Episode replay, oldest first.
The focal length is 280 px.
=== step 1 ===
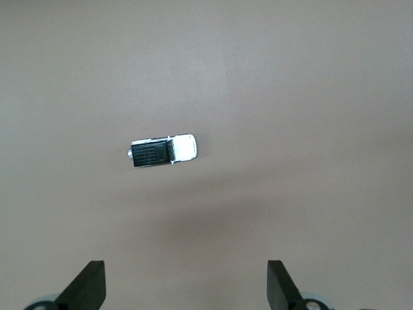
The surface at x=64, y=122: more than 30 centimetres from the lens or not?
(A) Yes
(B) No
(A) Yes
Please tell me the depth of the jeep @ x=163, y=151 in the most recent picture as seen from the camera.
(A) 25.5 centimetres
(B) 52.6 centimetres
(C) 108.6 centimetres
(B) 52.6 centimetres
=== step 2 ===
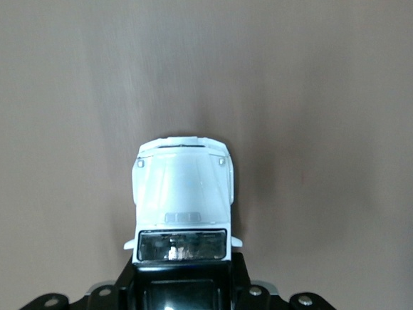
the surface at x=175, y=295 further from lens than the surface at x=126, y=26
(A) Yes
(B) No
(B) No
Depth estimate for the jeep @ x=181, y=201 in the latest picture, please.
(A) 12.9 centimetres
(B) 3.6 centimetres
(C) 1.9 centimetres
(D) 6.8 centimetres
(A) 12.9 centimetres
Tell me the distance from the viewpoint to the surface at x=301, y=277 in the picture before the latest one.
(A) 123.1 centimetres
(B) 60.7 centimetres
(B) 60.7 centimetres
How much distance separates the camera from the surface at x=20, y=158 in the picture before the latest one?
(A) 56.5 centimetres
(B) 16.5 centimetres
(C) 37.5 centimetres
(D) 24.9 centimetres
(A) 56.5 centimetres
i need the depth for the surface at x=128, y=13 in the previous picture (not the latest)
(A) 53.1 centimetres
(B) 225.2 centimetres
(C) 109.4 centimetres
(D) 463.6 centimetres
(A) 53.1 centimetres
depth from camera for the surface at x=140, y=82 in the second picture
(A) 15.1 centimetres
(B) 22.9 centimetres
(A) 15.1 centimetres
